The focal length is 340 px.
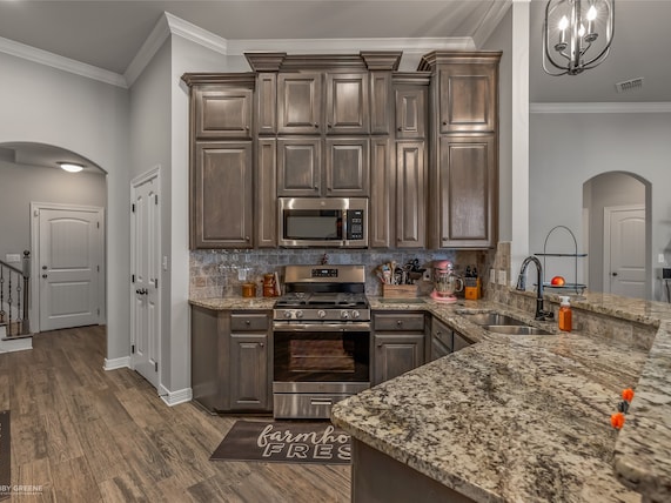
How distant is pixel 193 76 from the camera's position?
297cm

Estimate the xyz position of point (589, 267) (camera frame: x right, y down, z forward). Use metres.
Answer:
(4.74, 0.30, 6.39)

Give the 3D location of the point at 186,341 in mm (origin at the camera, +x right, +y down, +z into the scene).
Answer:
(-1327, 798, 3020)

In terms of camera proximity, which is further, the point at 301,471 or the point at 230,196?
the point at 230,196

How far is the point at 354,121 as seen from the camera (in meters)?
3.00

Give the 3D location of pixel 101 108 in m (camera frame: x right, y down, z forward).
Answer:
(-2.55, -1.56, 3.71)

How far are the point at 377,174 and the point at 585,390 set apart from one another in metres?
2.30

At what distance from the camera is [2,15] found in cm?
288

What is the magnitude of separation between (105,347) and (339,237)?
3.91 m

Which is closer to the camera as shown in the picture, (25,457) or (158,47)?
(25,457)

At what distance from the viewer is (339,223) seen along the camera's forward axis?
2992 mm

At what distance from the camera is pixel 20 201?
18.1ft

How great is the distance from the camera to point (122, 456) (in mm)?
2234

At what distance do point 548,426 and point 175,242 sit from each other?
2.95 metres

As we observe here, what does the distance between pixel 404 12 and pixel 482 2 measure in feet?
2.02

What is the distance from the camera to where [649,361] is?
36.7 inches

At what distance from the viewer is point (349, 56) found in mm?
2946

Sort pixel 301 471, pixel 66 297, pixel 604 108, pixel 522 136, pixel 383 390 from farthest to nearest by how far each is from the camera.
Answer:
pixel 66 297 → pixel 604 108 → pixel 522 136 → pixel 301 471 → pixel 383 390

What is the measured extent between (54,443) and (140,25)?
11.2ft

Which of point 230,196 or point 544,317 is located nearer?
point 544,317

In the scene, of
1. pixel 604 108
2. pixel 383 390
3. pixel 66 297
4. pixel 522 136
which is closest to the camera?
pixel 383 390

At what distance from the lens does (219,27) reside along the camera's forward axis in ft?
10.1

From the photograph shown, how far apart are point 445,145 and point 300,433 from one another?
2.59m
